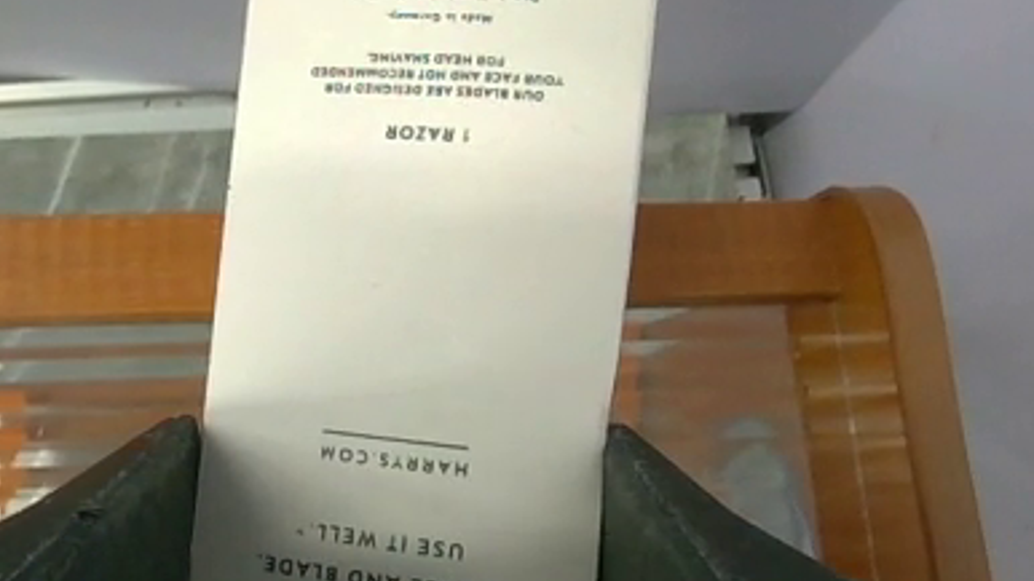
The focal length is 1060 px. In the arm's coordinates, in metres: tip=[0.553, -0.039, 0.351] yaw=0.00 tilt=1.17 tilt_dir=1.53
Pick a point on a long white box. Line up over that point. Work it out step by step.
Long white box: at (435, 295)
Spot straight below the gripper: (390, 446)
Offset right in the picture ~ 0.005 m
Offset up in the picture ~ 0.017 m
Picture right, in the arm's axes = (cos(yaw), sin(yaw)) = (cos(0.00), sin(0.00)) = (1.000, 0.000)
Picture up, in the arm's axes = (-sin(yaw), cos(yaw)) = (0.000, 1.000)
Move = offset right * picture right + offset up * picture up = 0.005 * (1.000, 0.000) + 0.017 * (0.000, 1.000) = (0.005, 0.017) m
Target = tip + move = (0.553, -0.039) + (0.005, 0.017) = (0.558, -0.022) m
Distance to move = sqrt(0.005**2 + 0.017**2) = 0.018 m
Lined up already (within 0.02 m)? 0.018 < 0.02, so yes
